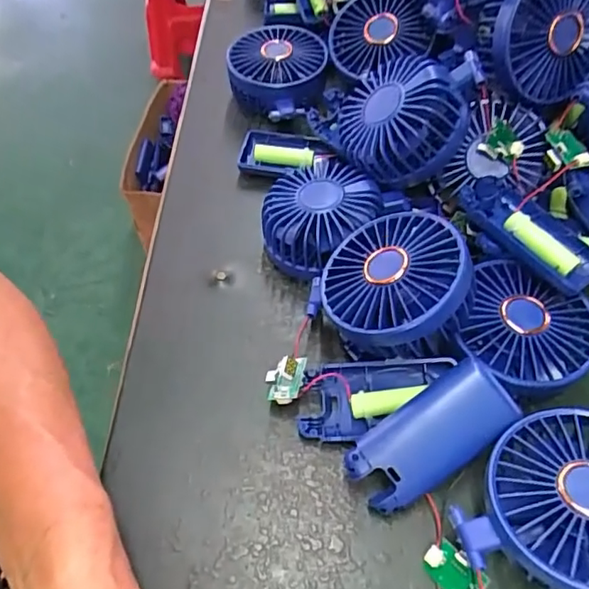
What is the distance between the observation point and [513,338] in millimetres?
337

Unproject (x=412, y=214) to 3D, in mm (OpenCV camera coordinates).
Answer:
(71, -48, 346)

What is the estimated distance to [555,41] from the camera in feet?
1.250

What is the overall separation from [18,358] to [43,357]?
1.9cm

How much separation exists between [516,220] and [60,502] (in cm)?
30.6

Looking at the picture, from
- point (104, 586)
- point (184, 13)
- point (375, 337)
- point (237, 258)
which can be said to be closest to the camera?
point (104, 586)

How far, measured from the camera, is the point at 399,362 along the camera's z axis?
0.335 meters

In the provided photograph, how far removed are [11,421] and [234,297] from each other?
0.171m

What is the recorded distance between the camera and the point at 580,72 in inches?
16.05

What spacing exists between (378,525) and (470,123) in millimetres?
264

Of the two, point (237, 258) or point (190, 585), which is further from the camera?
point (237, 258)

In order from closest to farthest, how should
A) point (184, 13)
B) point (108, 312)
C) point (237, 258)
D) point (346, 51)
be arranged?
point (237, 258) < point (346, 51) < point (108, 312) < point (184, 13)

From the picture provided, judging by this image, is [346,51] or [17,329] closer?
[17,329]

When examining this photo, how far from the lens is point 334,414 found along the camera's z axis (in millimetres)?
343

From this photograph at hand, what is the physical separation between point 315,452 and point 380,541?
5.9 centimetres

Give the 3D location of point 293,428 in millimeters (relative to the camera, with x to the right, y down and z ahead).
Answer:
(-1, 81, 342)

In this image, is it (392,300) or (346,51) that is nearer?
(392,300)

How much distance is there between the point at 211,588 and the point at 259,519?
43 millimetres

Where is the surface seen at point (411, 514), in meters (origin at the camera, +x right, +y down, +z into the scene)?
(0.066, 0.124, 0.324)

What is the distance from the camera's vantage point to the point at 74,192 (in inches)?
62.77

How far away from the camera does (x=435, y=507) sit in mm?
322

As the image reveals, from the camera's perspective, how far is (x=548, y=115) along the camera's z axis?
16.10 inches

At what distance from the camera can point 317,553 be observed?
1.013ft
